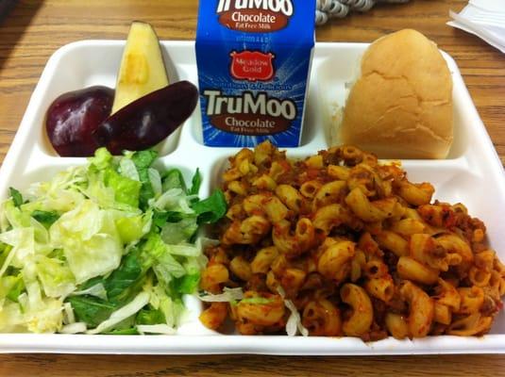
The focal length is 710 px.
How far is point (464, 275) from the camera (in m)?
0.342
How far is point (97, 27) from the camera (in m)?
0.527
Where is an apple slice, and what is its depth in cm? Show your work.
Location: (140, 66)
Endpoints: (124, 106), (149, 24)
Apparent size = sqrt((149 - 124)^2 + (106 - 24)^2) = 86 px
Real size ≈ 5.2 cm
Distance from the camera = focal length * real size / apparent size = 710 * 5.2 / 86 = 42.9 cm
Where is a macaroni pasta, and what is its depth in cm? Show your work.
Location: (347, 250)
Endpoints: (217, 227), (503, 281)
Apparent size = sqrt((503 - 217)^2 + (281 - 227)^2) = 291 px
Real size ≈ 13.6 cm
Distance from the camera = focal length * real size / apparent size = 710 * 13.6 / 291 = 33.2 cm
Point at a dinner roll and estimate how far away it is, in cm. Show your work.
Location: (401, 100)
Endpoints: (394, 157), (409, 29)
Apparent size = sqrt((409 - 394)^2 + (157 - 29)^2) = 129 px
Real size ≈ 7.2 cm
Distance from the camera = focal length * real size / apparent size = 710 * 7.2 / 129 = 39.6 cm
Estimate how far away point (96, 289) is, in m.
0.336
